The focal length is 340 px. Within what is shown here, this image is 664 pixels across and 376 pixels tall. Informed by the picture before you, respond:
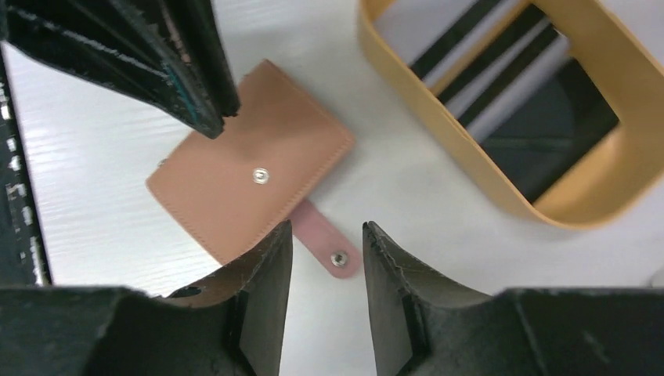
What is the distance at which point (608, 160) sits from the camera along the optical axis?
0.209 meters

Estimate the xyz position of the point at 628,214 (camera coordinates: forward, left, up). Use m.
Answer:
(0.216, -0.192, -0.016)

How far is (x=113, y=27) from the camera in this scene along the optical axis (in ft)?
0.393

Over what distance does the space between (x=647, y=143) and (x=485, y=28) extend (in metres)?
0.115

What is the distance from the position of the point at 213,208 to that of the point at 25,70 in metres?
0.155

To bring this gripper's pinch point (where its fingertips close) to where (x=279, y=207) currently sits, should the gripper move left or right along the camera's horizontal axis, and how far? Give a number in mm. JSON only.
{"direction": "left", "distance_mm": 28}

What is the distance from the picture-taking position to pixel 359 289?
21.5cm

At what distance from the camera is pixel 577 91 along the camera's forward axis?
8.04 inches

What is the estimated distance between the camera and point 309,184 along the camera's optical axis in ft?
0.646

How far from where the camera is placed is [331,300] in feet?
0.704

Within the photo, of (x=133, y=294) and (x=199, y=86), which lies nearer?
(x=133, y=294)

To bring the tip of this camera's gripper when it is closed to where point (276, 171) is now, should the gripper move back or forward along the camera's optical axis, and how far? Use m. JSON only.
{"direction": "forward", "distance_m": 0.049}

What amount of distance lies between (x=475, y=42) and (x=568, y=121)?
2.99 inches

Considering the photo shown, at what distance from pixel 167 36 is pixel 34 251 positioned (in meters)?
0.189

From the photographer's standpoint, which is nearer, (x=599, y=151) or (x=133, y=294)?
(x=133, y=294)

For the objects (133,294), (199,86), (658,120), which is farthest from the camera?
(658,120)

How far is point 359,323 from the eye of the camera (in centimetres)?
21.4

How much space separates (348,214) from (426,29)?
4.70 inches

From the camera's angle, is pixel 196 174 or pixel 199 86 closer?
pixel 199 86

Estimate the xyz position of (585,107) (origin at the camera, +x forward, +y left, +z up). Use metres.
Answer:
(0.205, -0.156, 0.050)

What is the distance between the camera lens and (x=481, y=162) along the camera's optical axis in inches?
7.15

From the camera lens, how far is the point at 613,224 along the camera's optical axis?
0.216m

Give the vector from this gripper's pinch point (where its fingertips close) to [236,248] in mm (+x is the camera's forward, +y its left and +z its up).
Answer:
(47, 53, -18)

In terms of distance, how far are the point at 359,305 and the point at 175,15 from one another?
0.596ft

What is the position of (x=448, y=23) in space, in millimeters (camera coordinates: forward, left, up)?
(196, -69, 96)

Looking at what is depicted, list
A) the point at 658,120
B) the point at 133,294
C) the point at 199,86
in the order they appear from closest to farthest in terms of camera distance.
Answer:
the point at 133,294, the point at 199,86, the point at 658,120

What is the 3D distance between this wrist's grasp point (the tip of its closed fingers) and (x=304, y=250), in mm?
71
